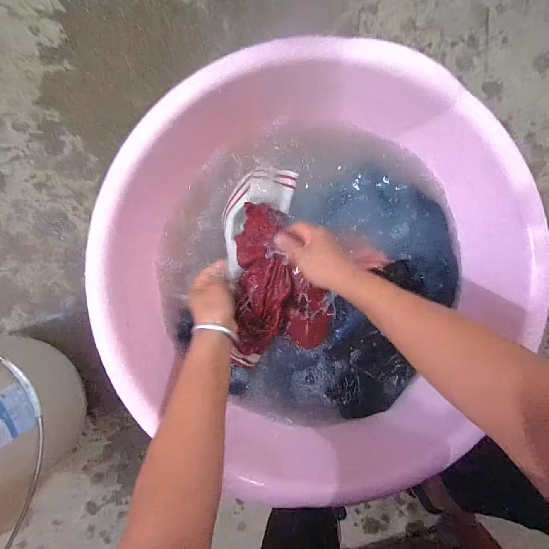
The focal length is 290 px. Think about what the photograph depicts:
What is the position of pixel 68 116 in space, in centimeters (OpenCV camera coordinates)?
(-39.5, -30.2, 54.8)

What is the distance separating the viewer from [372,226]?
1.553 ft

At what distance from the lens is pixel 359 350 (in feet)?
1.543

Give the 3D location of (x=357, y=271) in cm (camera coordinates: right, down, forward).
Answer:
(10.6, -0.4, 37.2)

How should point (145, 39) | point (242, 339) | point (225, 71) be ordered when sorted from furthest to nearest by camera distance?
point (145, 39) → point (242, 339) → point (225, 71)

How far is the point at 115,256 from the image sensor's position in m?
0.362

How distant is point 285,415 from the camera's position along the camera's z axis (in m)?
0.469

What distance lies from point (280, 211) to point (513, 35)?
1.937 ft

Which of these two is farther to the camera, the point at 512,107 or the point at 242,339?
the point at 512,107

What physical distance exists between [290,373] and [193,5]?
0.700 meters

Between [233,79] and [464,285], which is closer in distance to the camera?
[233,79]

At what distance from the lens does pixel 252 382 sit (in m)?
0.467

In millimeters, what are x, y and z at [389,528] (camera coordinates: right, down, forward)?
(231, 511, 596)

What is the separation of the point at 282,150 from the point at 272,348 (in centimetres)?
31.8

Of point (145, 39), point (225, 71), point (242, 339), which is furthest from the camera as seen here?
point (145, 39)

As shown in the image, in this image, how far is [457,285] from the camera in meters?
0.476

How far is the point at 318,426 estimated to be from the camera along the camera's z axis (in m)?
0.463

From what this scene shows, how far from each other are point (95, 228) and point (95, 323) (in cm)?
11.6

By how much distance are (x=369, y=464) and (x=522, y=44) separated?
805 mm

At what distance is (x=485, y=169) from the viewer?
1.310 feet

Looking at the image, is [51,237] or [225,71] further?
[51,237]

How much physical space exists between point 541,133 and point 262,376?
0.724m

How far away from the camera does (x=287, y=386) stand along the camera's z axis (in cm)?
46.9
